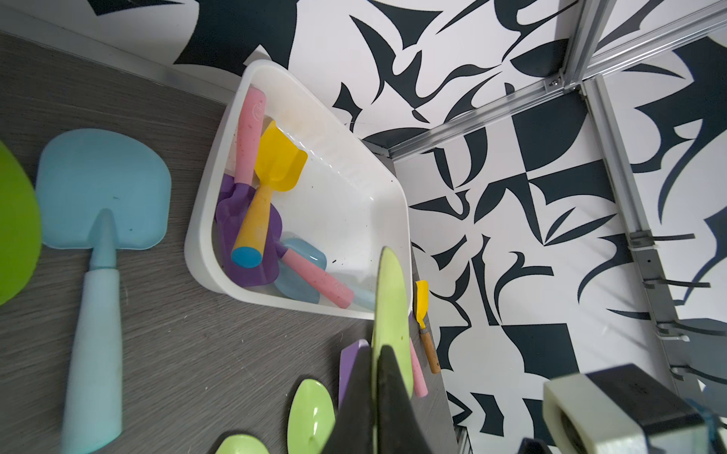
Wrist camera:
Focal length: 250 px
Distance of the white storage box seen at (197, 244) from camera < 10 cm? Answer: nope
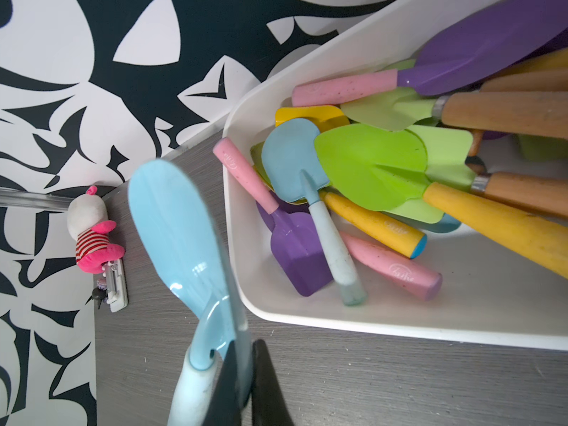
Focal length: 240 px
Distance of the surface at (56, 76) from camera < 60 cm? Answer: yep
